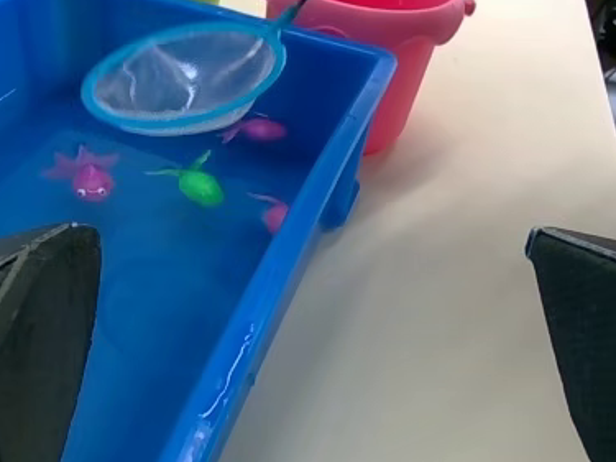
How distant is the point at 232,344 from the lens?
0.160 m

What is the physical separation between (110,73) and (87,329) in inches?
7.45

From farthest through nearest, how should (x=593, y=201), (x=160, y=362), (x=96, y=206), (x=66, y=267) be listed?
(x=593, y=201) > (x=96, y=206) > (x=160, y=362) > (x=66, y=267)

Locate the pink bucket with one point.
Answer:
(372, 9)

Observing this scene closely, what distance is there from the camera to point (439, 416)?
238mm

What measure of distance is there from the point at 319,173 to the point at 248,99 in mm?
55

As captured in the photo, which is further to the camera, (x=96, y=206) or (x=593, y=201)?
(x=593, y=201)

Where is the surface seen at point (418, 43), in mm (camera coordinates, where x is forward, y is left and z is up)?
(324, -53, 91)

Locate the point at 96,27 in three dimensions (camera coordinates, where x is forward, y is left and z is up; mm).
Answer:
(328, 107, 103)

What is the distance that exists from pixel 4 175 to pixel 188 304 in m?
0.116

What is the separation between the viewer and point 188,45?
0.902 feet

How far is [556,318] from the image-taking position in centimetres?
9.4

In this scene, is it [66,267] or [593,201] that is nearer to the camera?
[66,267]

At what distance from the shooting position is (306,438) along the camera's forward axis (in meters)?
0.220

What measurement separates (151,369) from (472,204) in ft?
0.681

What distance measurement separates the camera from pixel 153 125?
0.247 meters

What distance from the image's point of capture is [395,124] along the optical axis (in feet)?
1.201

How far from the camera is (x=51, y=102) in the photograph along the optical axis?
33.4 cm
